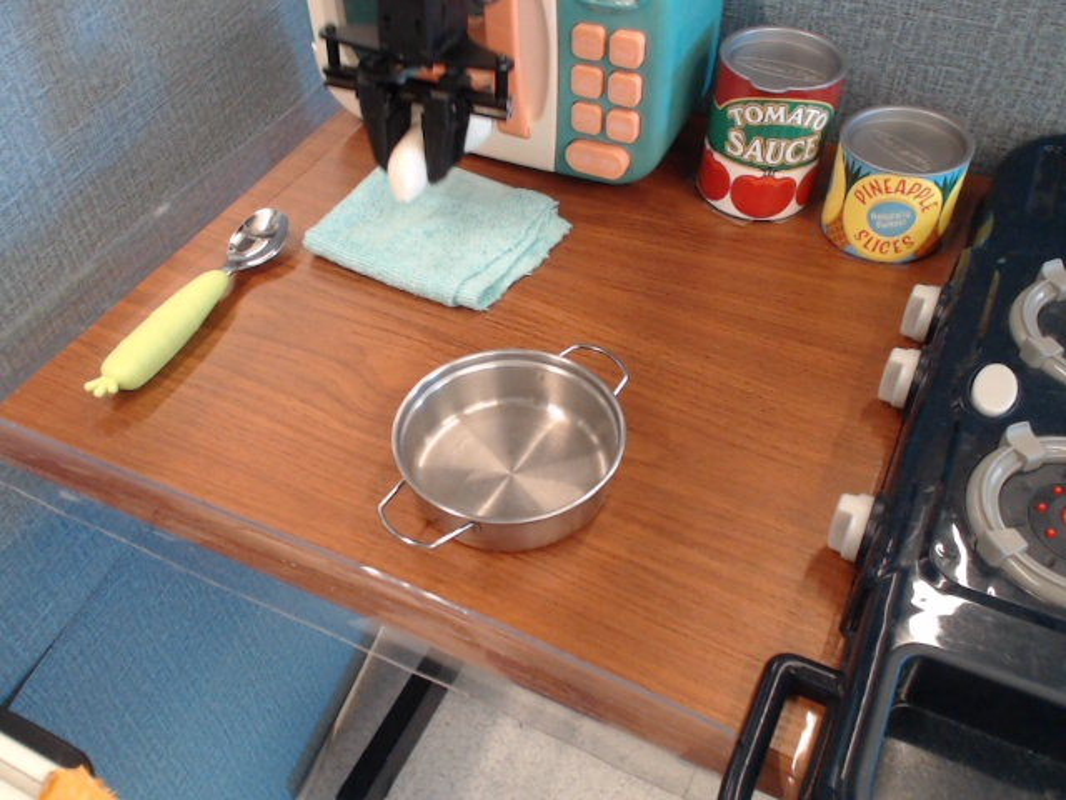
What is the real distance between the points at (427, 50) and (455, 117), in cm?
3.5
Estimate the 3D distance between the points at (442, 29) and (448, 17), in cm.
0.9
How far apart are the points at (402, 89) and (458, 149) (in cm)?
4.5
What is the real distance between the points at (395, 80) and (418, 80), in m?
0.012
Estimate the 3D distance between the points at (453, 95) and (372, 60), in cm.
5.1
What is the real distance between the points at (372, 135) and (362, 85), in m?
0.027
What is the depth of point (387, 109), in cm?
52.0
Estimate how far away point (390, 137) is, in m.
0.532
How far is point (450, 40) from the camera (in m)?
0.504
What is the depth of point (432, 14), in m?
0.476
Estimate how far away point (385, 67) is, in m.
0.514
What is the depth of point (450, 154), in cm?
51.8
